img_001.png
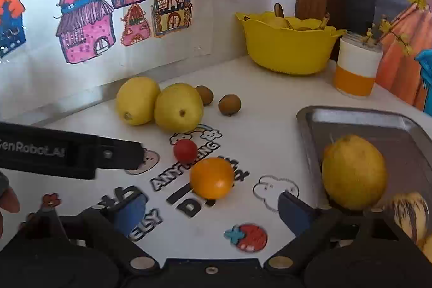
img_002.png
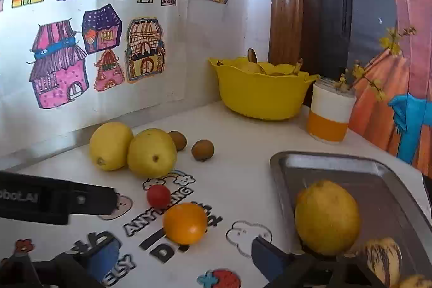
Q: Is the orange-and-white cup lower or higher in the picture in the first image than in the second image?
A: Higher
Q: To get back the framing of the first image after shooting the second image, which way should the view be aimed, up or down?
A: Down
